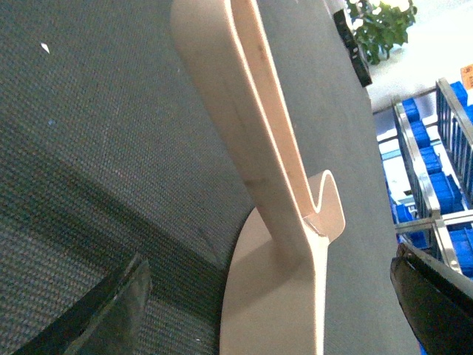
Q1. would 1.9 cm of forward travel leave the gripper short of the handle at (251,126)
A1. no

